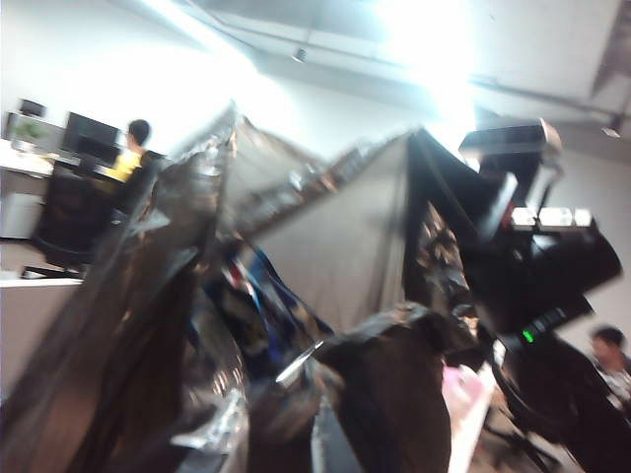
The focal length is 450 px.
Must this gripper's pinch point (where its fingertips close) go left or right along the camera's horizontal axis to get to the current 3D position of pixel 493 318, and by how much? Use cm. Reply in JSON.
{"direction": "right", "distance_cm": 14.0}

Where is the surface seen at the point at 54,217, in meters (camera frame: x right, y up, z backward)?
(-1.947, 0.148, -3.256)

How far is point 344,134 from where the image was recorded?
18.637 feet

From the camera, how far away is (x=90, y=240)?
3.311 meters

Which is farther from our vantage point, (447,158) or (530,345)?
(530,345)

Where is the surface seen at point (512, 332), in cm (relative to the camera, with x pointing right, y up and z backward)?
(14.8, -7.4, -35.2)

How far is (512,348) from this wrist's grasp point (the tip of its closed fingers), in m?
0.312

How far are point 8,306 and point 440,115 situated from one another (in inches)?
210.43

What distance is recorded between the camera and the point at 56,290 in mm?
732

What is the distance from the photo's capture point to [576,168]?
4.483m

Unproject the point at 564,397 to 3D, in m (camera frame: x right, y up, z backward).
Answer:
(0.181, -0.121, -0.339)

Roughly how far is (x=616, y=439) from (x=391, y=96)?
5589mm

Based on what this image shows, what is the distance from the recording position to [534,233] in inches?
12.01

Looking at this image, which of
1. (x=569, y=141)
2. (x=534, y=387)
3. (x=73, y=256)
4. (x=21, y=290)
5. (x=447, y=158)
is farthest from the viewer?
(x=569, y=141)

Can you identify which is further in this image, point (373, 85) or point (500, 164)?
point (373, 85)

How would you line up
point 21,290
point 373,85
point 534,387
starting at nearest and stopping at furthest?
point 534,387
point 21,290
point 373,85

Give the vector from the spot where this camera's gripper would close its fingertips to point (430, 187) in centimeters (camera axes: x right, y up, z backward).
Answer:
(8.0, 7.1, -20.4)

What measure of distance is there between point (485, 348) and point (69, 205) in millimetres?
3537

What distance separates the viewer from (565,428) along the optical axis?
33.5 cm

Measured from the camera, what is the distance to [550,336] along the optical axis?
1.145ft

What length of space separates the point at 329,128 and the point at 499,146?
552.9 centimetres

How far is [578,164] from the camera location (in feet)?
14.681

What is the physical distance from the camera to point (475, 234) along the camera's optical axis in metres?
0.292

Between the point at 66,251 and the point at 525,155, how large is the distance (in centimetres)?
355.3

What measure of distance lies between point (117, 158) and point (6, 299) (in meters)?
3.255

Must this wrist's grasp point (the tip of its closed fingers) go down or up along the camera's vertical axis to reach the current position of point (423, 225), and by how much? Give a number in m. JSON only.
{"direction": "up", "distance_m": 0.047}

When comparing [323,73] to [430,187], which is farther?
[323,73]
